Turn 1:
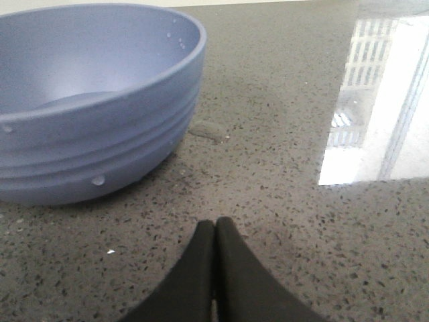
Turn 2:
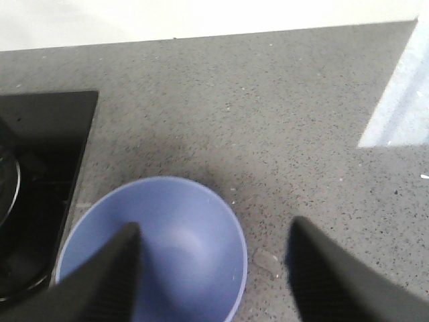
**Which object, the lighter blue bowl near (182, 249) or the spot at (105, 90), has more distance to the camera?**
Farther: the spot at (105, 90)

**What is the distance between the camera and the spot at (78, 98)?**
18.1 in or so.

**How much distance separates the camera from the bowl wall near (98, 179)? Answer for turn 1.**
I'd estimate 5.6 in.

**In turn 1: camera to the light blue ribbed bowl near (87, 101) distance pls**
About 4.5 in from the camera.

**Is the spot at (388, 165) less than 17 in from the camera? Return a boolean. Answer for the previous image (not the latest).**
true

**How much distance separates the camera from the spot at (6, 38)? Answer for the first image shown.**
The spot at (6, 38) sits about 8.6 in away.

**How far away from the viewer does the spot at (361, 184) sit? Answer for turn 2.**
Somewhere near 14.2 in.

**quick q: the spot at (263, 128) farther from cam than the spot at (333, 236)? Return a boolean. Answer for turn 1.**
true

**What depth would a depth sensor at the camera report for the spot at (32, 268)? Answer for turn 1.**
Somewhere near 5.7 in.

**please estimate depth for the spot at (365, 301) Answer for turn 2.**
It's 2.6 in away.

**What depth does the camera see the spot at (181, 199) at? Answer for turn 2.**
It's 12.2 in away.

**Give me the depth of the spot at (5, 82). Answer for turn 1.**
About 8.6 in.

